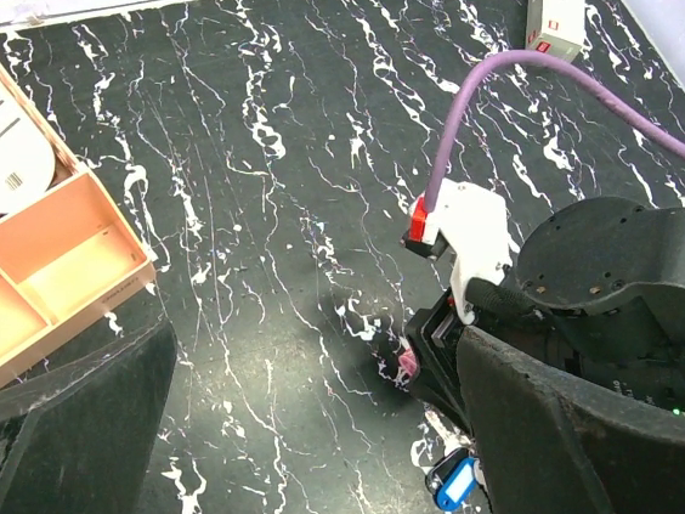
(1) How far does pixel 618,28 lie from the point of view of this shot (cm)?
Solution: Close to 64.3cm.
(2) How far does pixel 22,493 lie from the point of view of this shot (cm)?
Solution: Its depth is about 7.0cm.
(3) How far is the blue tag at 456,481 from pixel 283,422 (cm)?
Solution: I get 15.0cm.
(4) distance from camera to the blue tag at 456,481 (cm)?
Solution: 38.7cm or so.
